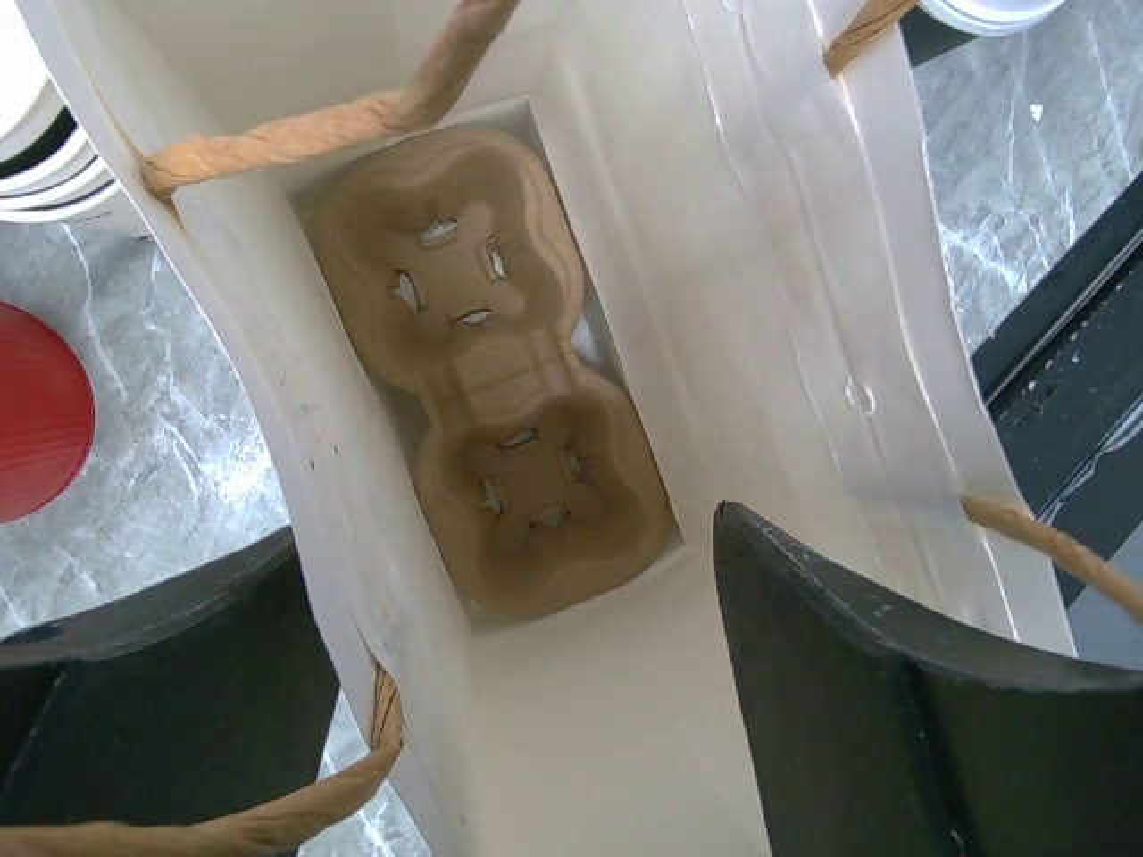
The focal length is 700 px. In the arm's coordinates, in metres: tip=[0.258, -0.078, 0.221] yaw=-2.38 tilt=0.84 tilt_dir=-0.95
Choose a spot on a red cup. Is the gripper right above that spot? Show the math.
Red cup: pixel (45, 388)
Where the gripper would land: (501, 448)
Gap right in the image ≈ -0.194 m
Gap up in the image ≈ 0.028 m
Image right, in the arm's axes = (cos(yaw), sin(yaw)) = (cos(-2.38), sin(-2.38)) = (-0.724, -0.690)
Image up, in the arm's axes = (-sin(yaw), cos(yaw)) = (0.690, -0.724)
Move = gap right × image right + gap up × image up = -0.194 × (-0.724, -0.690) + 0.028 × (0.690, -0.724) = (0.160, 0.114) m
New position = tip + move = (0.258, -0.078) + (0.160, 0.114) = (0.418, 0.036) m
Distance to move = √(0.160² + 0.114²) = 0.196 m
Lined up (within 0.02 m)? 0.196 ≥ 0.02, so no
